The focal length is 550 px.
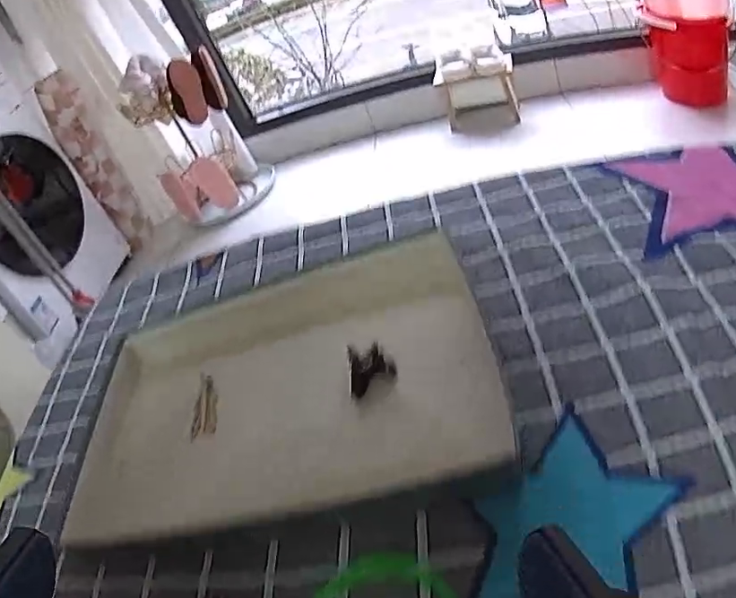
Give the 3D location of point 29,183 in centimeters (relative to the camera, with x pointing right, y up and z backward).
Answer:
(-106.1, 40.9, -150.3)

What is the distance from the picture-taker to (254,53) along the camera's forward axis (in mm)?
1963

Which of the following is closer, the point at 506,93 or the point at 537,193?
the point at 537,193

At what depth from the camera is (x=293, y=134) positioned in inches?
82.92

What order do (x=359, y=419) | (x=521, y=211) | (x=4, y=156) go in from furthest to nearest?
(x=4, y=156), (x=521, y=211), (x=359, y=419)

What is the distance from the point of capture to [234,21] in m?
1.88

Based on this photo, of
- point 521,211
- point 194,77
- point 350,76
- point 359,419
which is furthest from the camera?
point 350,76

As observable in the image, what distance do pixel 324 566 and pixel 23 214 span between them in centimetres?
163.0

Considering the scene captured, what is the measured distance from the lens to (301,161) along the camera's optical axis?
2089 millimetres

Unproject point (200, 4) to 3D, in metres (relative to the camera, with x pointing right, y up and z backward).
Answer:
(-0.582, 1.145, -1.815)

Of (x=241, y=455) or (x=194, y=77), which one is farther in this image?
(x=194, y=77)

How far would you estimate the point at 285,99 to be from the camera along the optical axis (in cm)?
209.1

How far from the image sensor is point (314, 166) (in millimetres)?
2015

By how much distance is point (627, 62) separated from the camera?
175.1 cm

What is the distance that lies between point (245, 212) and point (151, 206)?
41.7 cm

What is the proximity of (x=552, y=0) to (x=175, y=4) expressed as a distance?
1369mm

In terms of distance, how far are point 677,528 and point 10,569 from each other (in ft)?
0.89

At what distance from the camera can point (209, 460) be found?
34.6 centimetres

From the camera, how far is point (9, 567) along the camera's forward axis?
71mm

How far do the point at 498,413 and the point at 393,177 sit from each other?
1.52 metres

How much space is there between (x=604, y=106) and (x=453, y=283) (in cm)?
166.9

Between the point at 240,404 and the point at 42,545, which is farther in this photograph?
the point at 240,404

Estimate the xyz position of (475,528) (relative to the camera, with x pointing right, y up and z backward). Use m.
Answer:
(0.058, -0.114, -0.259)
